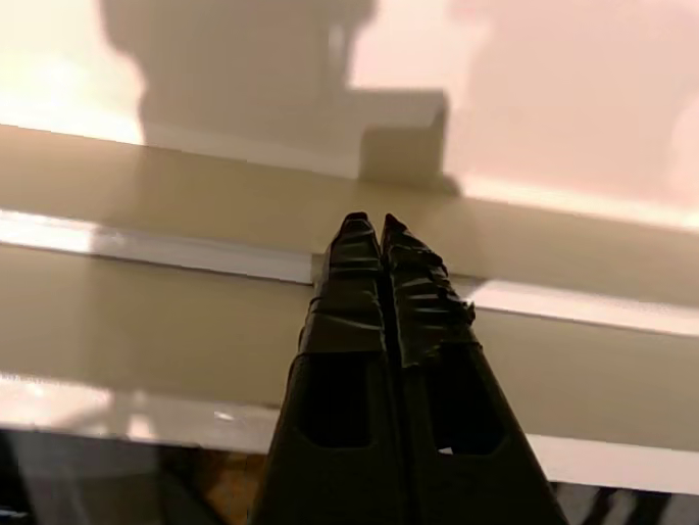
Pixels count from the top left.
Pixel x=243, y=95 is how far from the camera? 254mm
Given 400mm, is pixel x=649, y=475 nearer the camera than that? yes
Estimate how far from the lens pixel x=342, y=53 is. 249mm
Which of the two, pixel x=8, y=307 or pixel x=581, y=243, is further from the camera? pixel x=581, y=243
